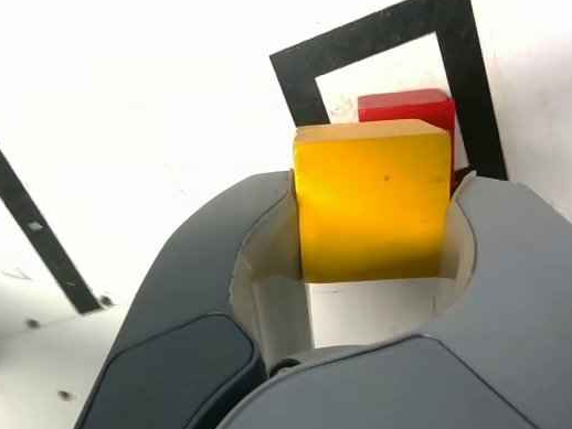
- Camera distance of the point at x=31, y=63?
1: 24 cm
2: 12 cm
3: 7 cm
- 1
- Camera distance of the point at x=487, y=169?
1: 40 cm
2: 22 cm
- 2
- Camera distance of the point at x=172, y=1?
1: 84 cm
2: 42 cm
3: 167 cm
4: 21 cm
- 4
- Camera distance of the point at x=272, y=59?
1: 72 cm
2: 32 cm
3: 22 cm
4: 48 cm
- 3
